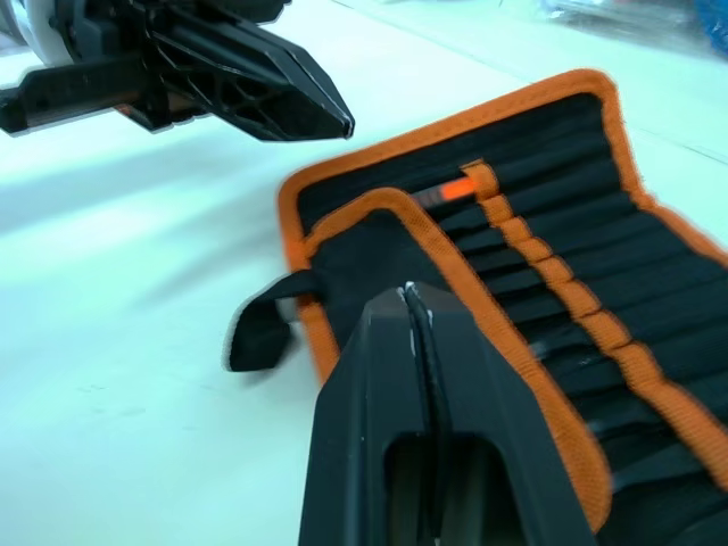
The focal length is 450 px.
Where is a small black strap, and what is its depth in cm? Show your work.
Location: (262, 334)
Endpoints: (237, 371), (304, 269)
Size in the image = sqrt((304 - 237)^2 + (371 - 269)^2) = 122 px
Actual size ≈ 4.8 cm
Depth = focal length * actual size / size in the image = 450 * 4.8 / 122 = 17.7 cm
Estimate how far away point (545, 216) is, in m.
0.186
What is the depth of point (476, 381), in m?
0.064
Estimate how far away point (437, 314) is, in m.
0.075
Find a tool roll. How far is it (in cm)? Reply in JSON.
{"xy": [512, 205], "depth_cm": 19.0}
